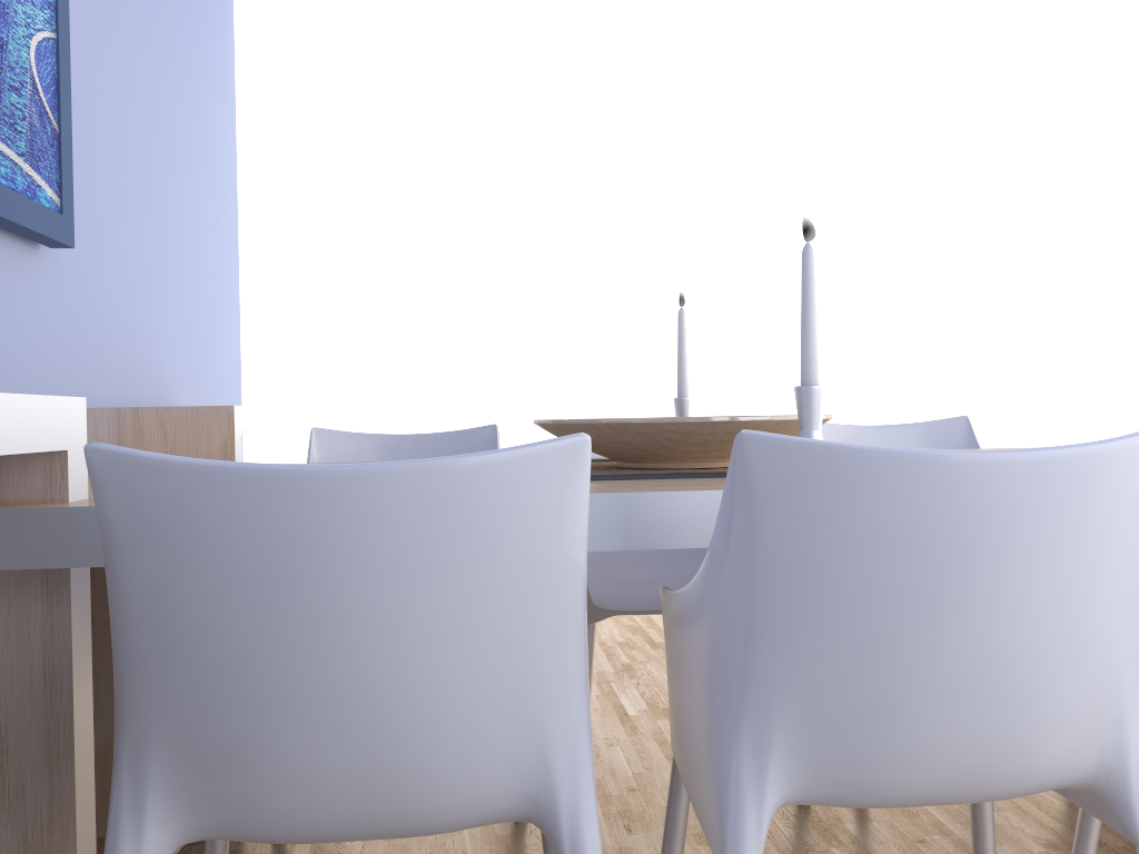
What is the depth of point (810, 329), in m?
1.272
